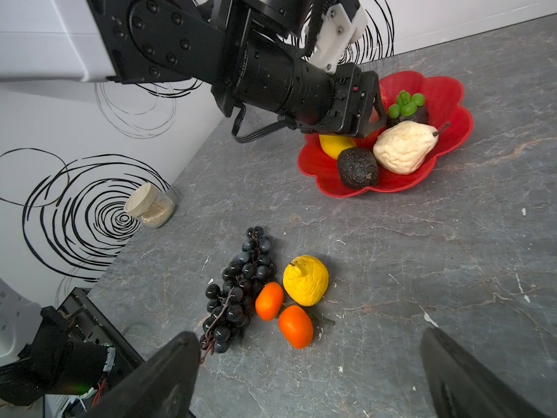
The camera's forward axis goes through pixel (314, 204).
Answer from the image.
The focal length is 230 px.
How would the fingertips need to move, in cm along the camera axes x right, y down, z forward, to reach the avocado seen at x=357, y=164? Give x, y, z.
(6.5, -10.4, 21.8)

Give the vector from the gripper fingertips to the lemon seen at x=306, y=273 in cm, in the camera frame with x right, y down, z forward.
(-0.2, 2.1, 17.6)

